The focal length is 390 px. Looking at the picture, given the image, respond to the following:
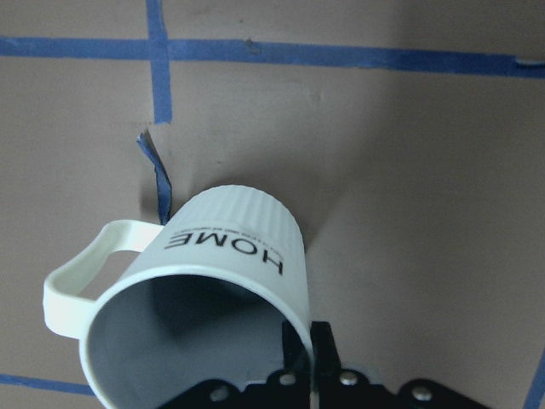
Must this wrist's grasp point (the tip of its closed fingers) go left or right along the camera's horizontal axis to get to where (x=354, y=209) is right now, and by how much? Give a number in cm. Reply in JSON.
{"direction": "right", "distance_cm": 3.3}

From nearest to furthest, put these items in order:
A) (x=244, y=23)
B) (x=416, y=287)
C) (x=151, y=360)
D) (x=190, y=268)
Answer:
(x=190, y=268) → (x=151, y=360) → (x=244, y=23) → (x=416, y=287)

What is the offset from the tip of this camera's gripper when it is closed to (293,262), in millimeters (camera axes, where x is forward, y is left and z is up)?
(5, 5, 34)

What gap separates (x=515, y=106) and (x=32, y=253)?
0.294 metres

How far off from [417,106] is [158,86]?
0.444ft

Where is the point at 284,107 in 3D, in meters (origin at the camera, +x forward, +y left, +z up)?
(0.208, -0.005, 0.052)

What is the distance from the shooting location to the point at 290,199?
225 millimetres

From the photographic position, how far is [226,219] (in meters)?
0.163

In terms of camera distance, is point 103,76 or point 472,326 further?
point 472,326

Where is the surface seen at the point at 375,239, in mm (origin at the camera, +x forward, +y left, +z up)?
(228, -58, -19)

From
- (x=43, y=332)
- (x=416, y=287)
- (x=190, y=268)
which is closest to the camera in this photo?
(x=190, y=268)

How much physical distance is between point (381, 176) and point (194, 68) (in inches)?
4.50

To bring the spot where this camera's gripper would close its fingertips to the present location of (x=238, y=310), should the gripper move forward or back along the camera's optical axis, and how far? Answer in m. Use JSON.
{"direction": "forward", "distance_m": 0.060}

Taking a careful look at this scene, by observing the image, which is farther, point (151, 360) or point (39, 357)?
point (39, 357)

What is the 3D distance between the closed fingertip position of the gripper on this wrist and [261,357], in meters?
0.032

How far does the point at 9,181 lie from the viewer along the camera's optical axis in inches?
9.39

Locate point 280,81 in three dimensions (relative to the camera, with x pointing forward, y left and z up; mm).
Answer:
(203, -3, 64)

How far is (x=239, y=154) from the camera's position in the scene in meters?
0.219

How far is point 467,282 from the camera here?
0.232 m

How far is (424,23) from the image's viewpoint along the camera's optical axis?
0.616 feet

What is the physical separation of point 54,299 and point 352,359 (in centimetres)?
18.6

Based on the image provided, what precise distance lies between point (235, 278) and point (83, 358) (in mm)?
64

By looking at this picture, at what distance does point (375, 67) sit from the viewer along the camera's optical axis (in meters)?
0.197

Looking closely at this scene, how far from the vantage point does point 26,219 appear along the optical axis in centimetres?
24.6

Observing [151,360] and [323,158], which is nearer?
[151,360]

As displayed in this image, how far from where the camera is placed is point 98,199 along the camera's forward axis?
0.237 meters

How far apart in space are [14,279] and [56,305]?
149mm
